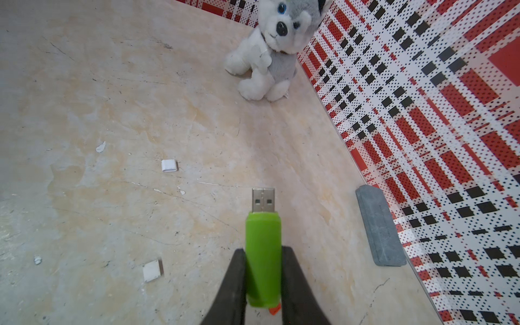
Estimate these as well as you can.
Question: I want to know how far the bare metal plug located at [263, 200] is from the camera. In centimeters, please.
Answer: 9.7 cm

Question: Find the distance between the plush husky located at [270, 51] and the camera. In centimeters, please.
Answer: 36.4 cm

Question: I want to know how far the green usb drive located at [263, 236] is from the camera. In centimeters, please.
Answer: 8.9 cm

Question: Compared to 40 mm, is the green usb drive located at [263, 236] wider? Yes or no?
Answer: no

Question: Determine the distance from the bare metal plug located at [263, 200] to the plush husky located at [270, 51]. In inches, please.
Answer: 13.7 in

